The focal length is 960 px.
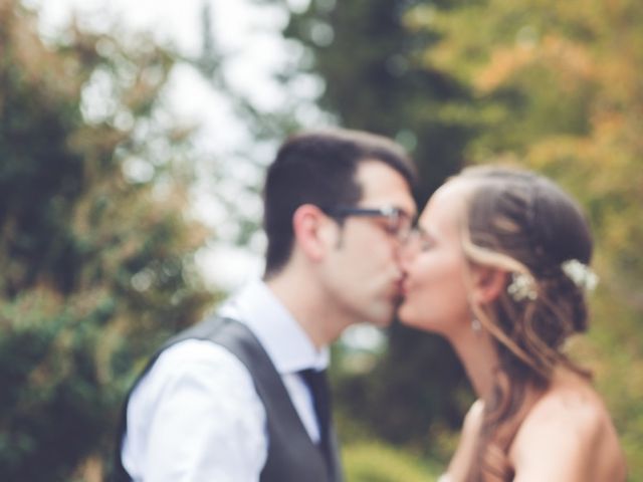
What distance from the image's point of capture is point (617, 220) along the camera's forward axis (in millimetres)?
5660

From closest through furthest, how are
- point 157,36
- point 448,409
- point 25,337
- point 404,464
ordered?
point 25,337
point 157,36
point 404,464
point 448,409

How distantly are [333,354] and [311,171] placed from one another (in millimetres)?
9848

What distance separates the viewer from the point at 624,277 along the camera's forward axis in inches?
224

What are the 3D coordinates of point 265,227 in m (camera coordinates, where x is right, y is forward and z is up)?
(-0.18, 3.17, 0.04)

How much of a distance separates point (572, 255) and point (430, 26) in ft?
23.4

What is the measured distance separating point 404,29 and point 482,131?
2.41 metres

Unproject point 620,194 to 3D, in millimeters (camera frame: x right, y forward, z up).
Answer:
(1909, 6148, 298)

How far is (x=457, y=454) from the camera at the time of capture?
3.21 meters

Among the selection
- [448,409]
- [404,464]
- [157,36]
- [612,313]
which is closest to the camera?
[157,36]

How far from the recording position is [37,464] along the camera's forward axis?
3.56 metres

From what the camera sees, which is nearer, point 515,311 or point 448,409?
point 515,311

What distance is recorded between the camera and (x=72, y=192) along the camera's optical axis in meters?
3.83

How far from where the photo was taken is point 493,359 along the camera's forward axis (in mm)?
2893

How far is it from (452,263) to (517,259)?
195mm

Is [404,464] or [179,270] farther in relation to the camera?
[404,464]

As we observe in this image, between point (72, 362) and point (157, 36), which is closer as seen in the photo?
point (72, 362)

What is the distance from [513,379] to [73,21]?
2.46 metres

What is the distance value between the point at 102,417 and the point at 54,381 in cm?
27

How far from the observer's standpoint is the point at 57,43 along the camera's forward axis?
13.4ft

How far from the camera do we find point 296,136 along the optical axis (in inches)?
129

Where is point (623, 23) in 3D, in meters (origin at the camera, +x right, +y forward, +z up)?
(1.77, 5.63, 1.27)

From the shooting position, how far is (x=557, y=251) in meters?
2.88
